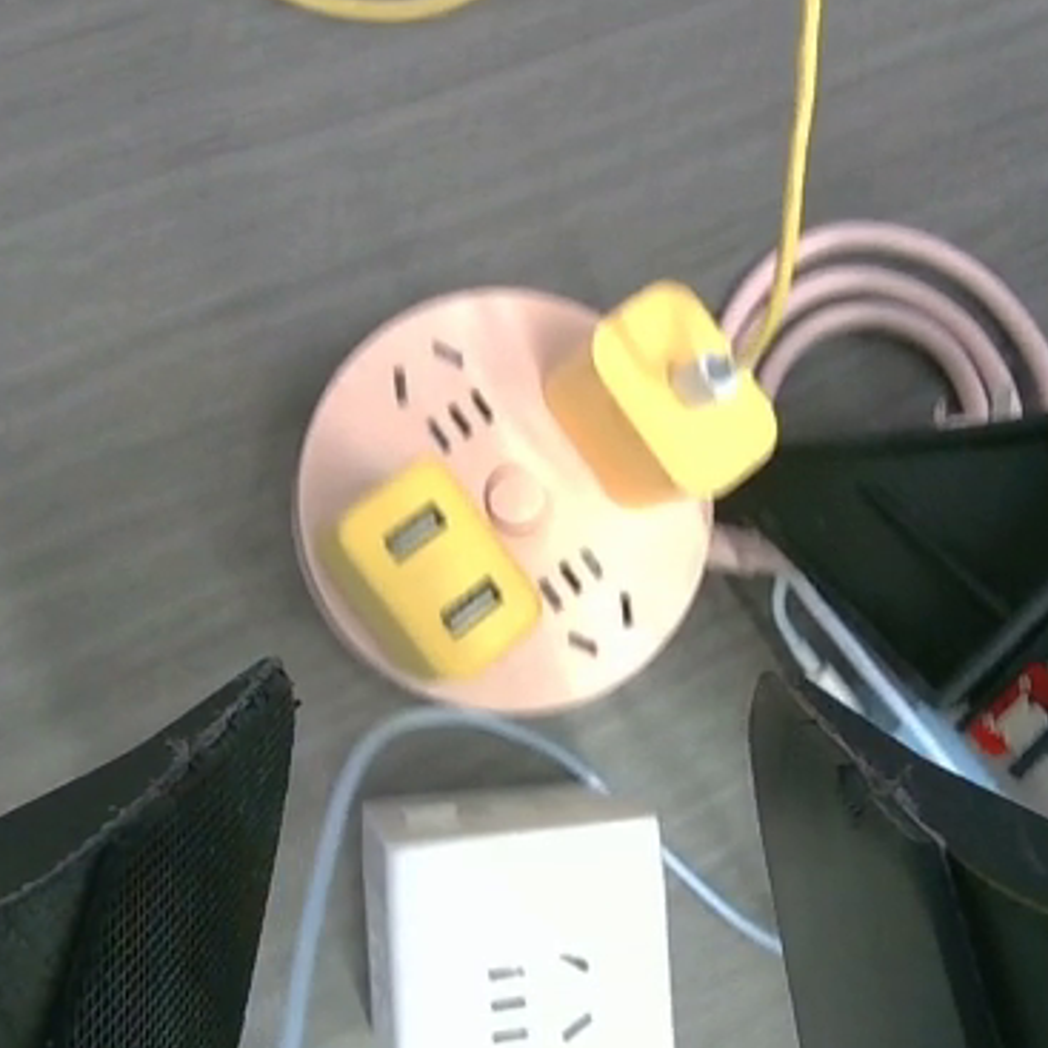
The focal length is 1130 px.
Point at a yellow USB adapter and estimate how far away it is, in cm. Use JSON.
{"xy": [426, 558], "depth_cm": 21.7}
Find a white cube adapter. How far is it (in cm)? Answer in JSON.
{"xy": [518, 972], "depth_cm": 22.6}
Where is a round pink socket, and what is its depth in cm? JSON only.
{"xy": [506, 498], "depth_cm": 24.6}
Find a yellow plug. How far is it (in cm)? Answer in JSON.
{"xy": [675, 395], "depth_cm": 22.8}
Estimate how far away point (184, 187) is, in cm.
27.5
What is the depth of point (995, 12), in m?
0.341
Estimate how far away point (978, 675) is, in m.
0.213
